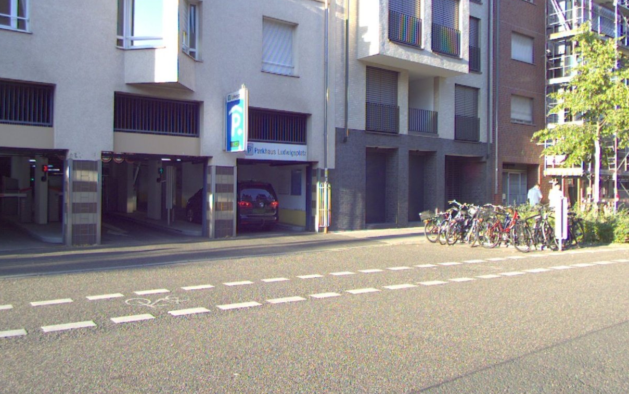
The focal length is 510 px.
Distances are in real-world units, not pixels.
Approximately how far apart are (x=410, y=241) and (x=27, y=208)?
1502cm

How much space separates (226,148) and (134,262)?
5.43m

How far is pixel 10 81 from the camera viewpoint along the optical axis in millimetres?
11138

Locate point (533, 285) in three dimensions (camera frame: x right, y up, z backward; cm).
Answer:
(328, -127, -828)

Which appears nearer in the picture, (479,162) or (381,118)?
(381,118)

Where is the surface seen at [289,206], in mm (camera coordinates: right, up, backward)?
(-945, -311, -18464)

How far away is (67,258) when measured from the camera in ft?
32.9

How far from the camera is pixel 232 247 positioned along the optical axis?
40.0 ft

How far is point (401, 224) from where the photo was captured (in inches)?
763

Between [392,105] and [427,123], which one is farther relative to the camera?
[427,123]

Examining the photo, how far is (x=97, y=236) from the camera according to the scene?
13188 millimetres

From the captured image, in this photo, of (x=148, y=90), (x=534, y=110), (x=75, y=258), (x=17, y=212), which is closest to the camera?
(x=75, y=258)

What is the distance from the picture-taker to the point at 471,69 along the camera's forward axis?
22562 millimetres

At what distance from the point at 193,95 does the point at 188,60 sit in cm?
93

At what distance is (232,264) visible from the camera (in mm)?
9731

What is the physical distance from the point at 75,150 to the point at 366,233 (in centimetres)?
886

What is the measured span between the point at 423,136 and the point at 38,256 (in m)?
14.8

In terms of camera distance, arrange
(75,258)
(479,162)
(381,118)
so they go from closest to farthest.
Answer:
(75,258)
(381,118)
(479,162)

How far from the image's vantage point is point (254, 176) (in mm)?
20141

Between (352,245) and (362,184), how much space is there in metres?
6.49

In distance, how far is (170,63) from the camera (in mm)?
12510

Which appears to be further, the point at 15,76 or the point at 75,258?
the point at 15,76

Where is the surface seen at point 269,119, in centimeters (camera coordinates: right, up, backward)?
(-157, 260, -1762)
